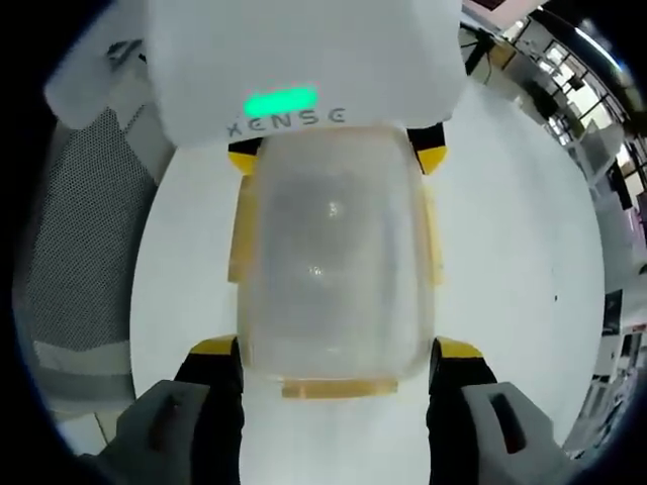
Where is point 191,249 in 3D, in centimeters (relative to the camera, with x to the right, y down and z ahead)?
(-13.2, 0.3, 17.2)

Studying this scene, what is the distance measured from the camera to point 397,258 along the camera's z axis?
10.9cm

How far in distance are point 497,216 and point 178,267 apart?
1.202 feet

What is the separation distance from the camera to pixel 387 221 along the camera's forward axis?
0.112 metres

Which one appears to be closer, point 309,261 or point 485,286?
point 309,261

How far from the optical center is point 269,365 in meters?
0.095

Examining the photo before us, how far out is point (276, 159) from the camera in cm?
11.3

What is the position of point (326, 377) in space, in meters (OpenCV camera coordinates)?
(-0.003, 0.068, 0.096)

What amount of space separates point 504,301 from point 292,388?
9.64 inches

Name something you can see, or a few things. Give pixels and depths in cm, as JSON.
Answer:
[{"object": "lid", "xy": [334, 253], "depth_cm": 10.6}]

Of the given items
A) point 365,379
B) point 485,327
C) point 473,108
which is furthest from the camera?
point 473,108

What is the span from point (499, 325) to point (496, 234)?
0.110 m

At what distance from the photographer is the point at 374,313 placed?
0.103 meters

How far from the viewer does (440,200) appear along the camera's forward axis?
0.675 ft

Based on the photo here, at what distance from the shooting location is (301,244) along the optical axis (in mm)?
105

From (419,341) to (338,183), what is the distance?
3.84 inches

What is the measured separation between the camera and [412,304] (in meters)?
0.106

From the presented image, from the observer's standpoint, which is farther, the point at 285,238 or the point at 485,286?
the point at 485,286
